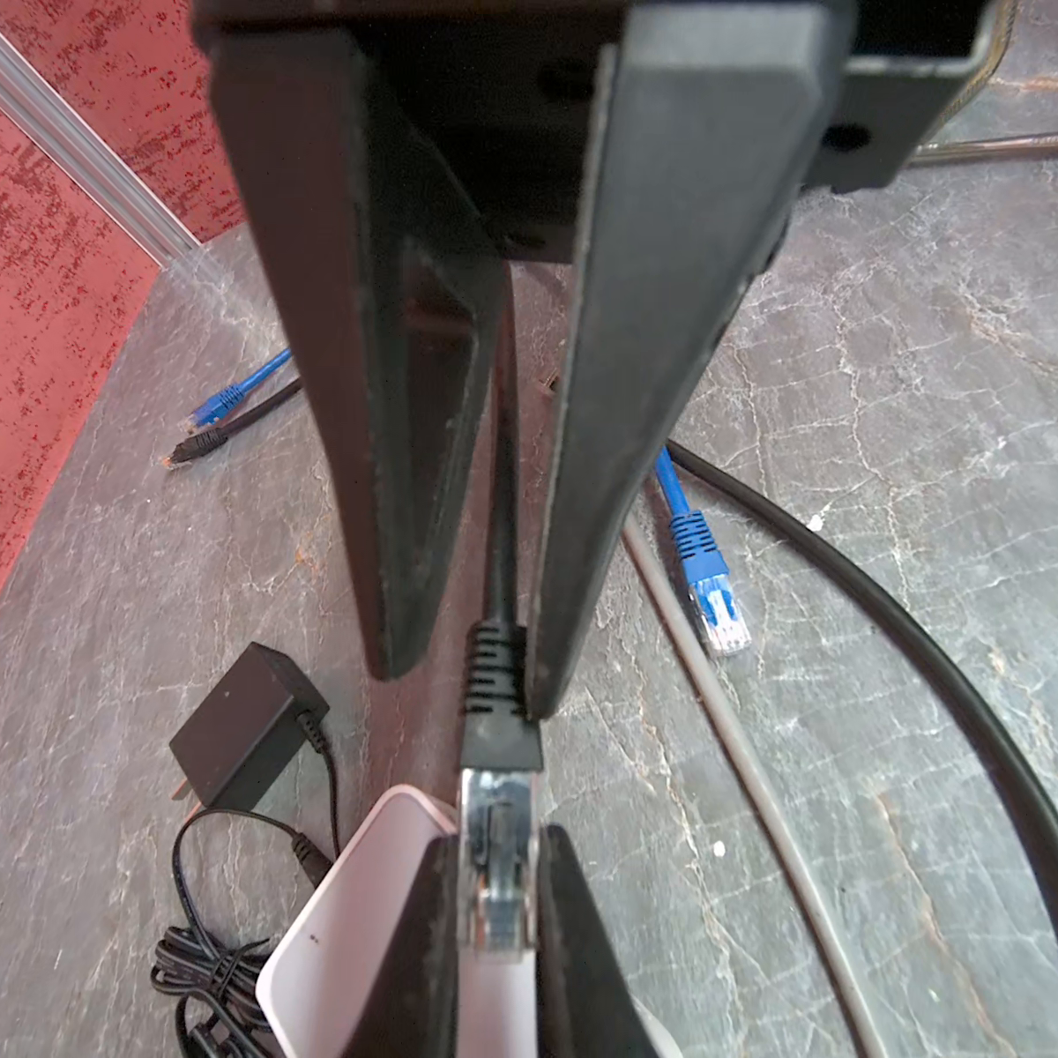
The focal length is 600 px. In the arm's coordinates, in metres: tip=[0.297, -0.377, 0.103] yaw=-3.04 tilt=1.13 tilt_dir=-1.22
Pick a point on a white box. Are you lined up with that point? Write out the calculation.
White box: pixel (353, 924)
Spot straight below the gripper: (649, 907)
Error right in the image ≈ -0.080 m
Error up in the image ≈ -0.002 m
Image right, in the arm's axes = (cos(yaw), sin(yaw)) = (cos(-3.04), sin(-3.04)) = (-0.995, -0.101)
Image up, in the arm's axes = (-sin(yaw), cos(yaw)) = (0.101, -0.995)
Move = error right × image right + error up × image up = -0.080 × (-0.995, -0.101) + (-0.002) × (0.101, -0.995) = (0.079, 0.010) m
New position = tip + move = (0.297, -0.377) + (0.079, 0.010) = (0.376, -0.367) m
Length of the move = √(0.079² + 0.010²) = 0.080 m
Lined up (within 0.02 m)? 0.080 ≥ 0.02, so no
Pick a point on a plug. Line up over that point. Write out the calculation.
Plug: pixel (498, 805)
Spot straight below the gripper: (649, 907)
Error right in the image ≈ 0.008 m (measured parallel to the ground, though from here the point appears left of the landing spot)
Error up in the image ≈ 0.006 m
Image right, in the arm's axes = (cos(yaw), sin(yaw)) = (cos(-3.04), sin(-3.04)) = (-0.995, -0.101)
Image up, in the arm's axes = (-sin(yaw), cos(yaw)) = (0.101, -0.995)
Move = error right × image right + error up × image up = 0.008 × (-0.995, -0.101) + 0.006 × (0.101, -0.995) = (-0.007, -0.007) m
New position = tip + move = (0.297, -0.377) + (-0.007, -0.007) = (0.290, -0.384) m
Length of the move = √((-0.007)² + (-0.007)²) = 0.010 m
Lined up already (within 0.02 m)? 0.010 < 0.02, so yes
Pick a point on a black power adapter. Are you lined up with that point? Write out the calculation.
Black power adapter: pixel (242, 724)
Spot straight below the gripper: (649, 907)
Error right in the image ≈ -0.140 m
Error up in the image ≈ 0.059 m
Image right, in the arm's axes = (cos(yaw), sin(yaw)) = (cos(-3.04), sin(-3.04)) = (-0.995, -0.101)
Image up, in the arm's axes = (-sin(yaw), cos(yaw)) = (0.101, -0.995)
Move = error right × image right + error up × image up = -0.140 × (-0.995, -0.101) + 0.059 × (0.101, -0.995) = (0.145, -0.045) m
New position = tip + move = (0.297, -0.377) + (0.145, -0.045) = (0.442, -0.422) m
Length of the move = √(0.145² + (-0.045)²) = 0.152 m
Lined up (within 0.02 m)? 0.152 ≥ 0.02, so no
